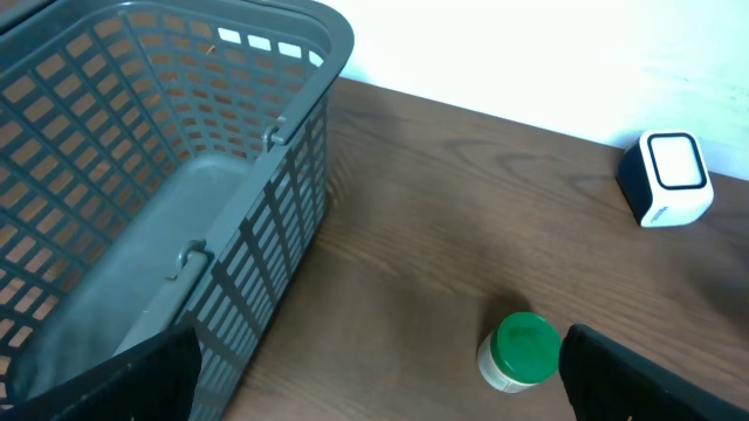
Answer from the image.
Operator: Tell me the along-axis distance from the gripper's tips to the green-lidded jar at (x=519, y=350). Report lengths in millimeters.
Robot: 204 mm
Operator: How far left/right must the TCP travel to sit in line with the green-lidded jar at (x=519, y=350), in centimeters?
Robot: right 13.9 cm
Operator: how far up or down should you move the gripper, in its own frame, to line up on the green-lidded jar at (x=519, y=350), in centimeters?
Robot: down 21.5 cm
